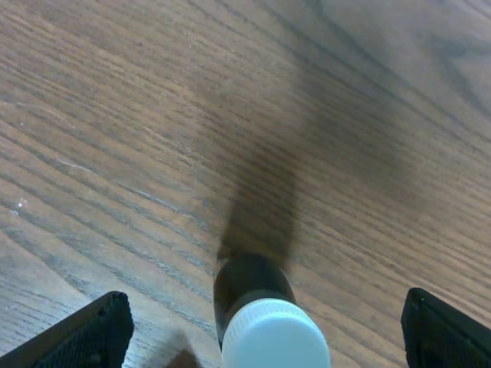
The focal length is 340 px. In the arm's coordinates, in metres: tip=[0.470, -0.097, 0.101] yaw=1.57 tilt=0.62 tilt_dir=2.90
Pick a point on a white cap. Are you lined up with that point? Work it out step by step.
White cap: at (275, 339)
Spot straight below the gripper: (255, 307)
Gap right in the image ~ 0.005 m
Gap up in the image ~ -0.008 m
Image right, in the arm's axes = (cos(yaw), sin(yaw)) = (cos(1.57), sin(1.57)) = (0.001, 1.000)
Image up, in the arm's axes = (-sin(yaw), cos(yaw)) = (-1.000, 0.001)
Move = gap right * image right + gap up * image up = 0.005 * (0.001, 1.000) + (-0.008) * (-1.000, 0.001) = (0.008, 0.005) m
Goal = tip + move = (0.470, -0.097) + (0.008, 0.005) = (0.478, -0.092) m
Distance to move = sqrt(0.008**2 + 0.005**2) = 0.009 m
Lined up (within 0.02 m)? 0.009 < 0.02, so yes
